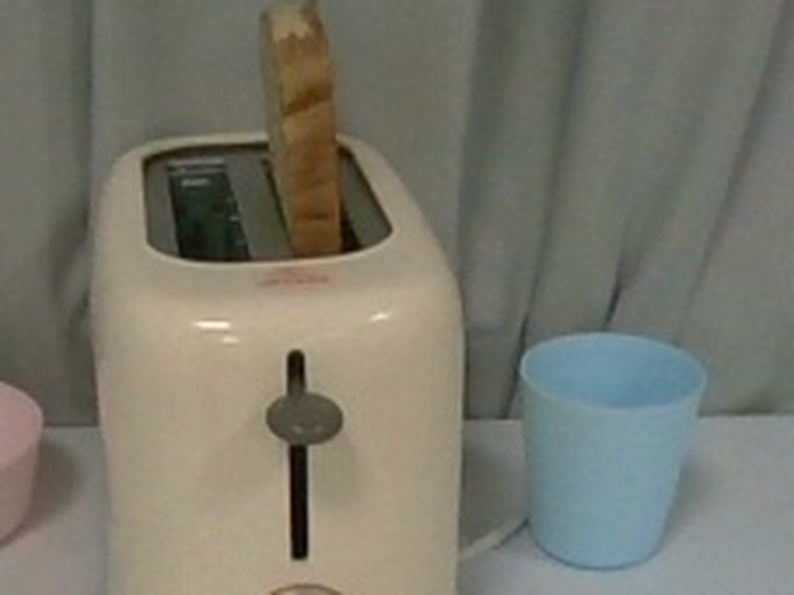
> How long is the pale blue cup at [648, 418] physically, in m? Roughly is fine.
0.10 m
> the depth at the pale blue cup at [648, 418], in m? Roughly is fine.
0.55 m
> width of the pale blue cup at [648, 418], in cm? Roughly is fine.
6 cm
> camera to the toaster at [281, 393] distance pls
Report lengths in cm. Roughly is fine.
45 cm
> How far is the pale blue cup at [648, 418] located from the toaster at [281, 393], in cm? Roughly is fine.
18 cm
